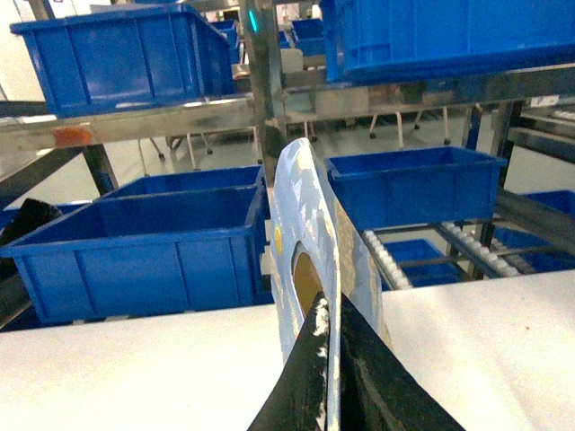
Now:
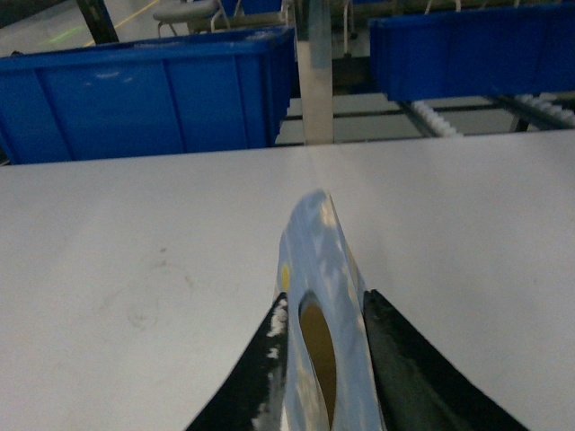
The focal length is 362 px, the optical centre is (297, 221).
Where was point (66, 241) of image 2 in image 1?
[109, 401]
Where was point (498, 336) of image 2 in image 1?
out of view
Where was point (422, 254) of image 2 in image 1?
hidden
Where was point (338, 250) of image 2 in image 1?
moved
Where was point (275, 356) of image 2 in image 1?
on the gripper
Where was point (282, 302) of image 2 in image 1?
on the gripper
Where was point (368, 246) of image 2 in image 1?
hidden
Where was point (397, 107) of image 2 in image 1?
hidden
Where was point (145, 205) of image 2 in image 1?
[166, 362]
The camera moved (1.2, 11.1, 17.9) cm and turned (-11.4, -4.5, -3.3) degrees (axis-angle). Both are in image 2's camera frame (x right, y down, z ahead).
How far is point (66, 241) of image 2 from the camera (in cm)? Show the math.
In image 1: (109, 401)
Lens distortion: small
Corrected for the turn = (109, 401) rotated by (11.4, 4.5, 3.3) degrees = (148, 305)
Shift in x = 148 − 66 = 82 px
Pixels from centre = 148 − 297 = -149 px
Depth = (focal length × move right − pixels from centre × move ahead) / shift = (362 × 1.2 − (-149) × 17.9) / 82 = (434.4 − (-2667.1)) / 82 = 3101.5 / 82 = 37.8 cm
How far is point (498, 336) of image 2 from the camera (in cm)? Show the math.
In image 1: out of view, so can't triangulate
Estimated depth ≈ 25.4 cm
